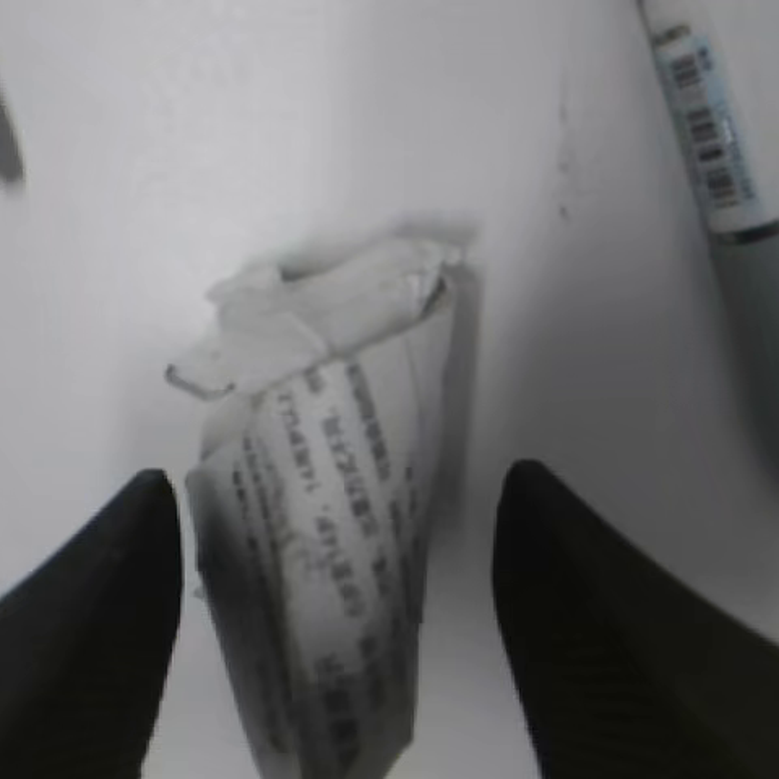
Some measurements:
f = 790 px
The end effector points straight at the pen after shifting 0.054 m right and 0.043 m up.
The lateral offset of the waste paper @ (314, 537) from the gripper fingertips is 0.003 m left.
